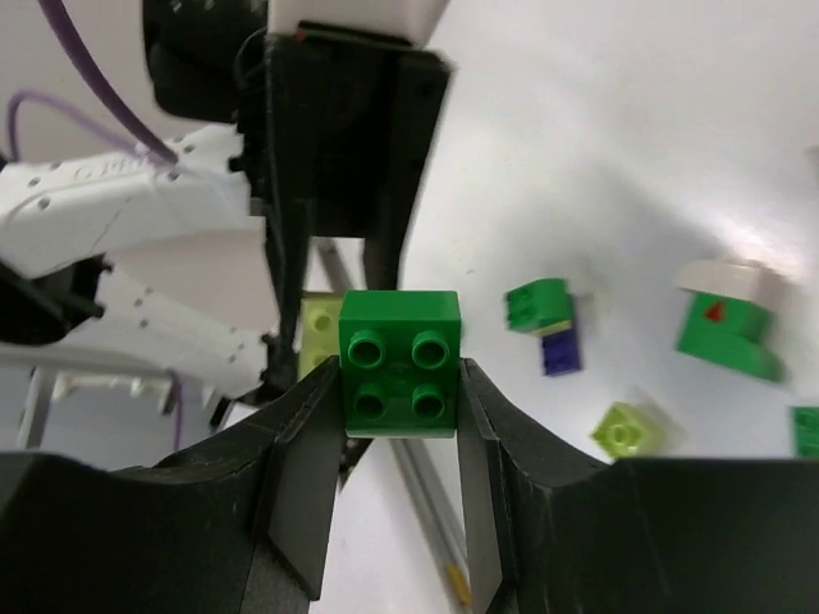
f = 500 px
Question: Quick one: is the small green brick at pixel (399, 335) under 1.4 centimetres wide?
(A) Yes
(B) No
Answer: B

Question: Report the depth value at the small green brick at pixel (399, 335).
(A) 57.6 centimetres
(B) 12.7 centimetres
(C) 27.1 centimetres
(D) 122.5 centimetres
Answer: B

